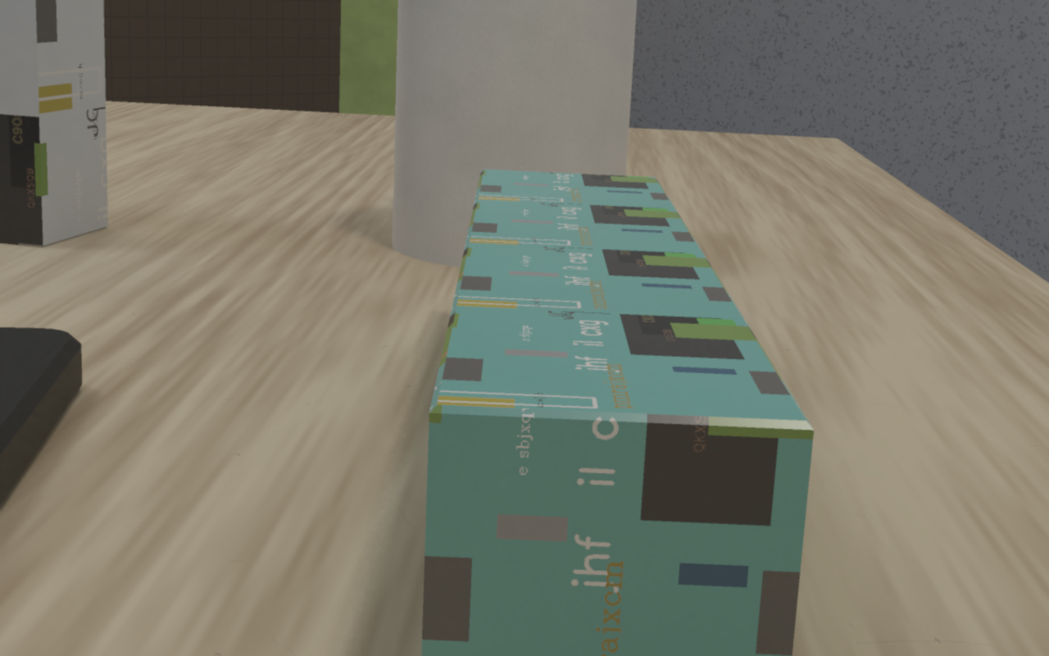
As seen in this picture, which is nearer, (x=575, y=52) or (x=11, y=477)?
(x=11, y=477)

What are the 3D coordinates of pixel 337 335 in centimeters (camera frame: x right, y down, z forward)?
(-4.6, 0.2, 36.3)

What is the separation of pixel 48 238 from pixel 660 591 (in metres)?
0.328

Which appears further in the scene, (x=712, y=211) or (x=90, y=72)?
(x=712, y=211)

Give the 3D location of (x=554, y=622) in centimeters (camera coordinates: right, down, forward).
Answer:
(0.4, 3.5, 17.4)

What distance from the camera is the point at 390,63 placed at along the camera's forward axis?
179.3 centimetres

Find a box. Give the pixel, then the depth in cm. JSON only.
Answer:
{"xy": [606, 439], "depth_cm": 16.8}

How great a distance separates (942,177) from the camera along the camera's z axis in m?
3.841

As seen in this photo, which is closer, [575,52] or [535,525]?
[535,525]

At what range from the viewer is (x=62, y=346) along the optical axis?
0.969 ft

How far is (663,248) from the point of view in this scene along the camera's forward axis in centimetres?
27.0

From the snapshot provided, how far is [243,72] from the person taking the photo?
4.037 metres

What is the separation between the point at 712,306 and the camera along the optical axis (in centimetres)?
22.5

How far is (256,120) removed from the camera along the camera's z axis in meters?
0.823

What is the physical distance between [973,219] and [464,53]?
139.92 inches

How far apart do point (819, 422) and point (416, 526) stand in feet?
0.345

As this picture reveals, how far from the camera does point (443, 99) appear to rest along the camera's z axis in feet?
1.454
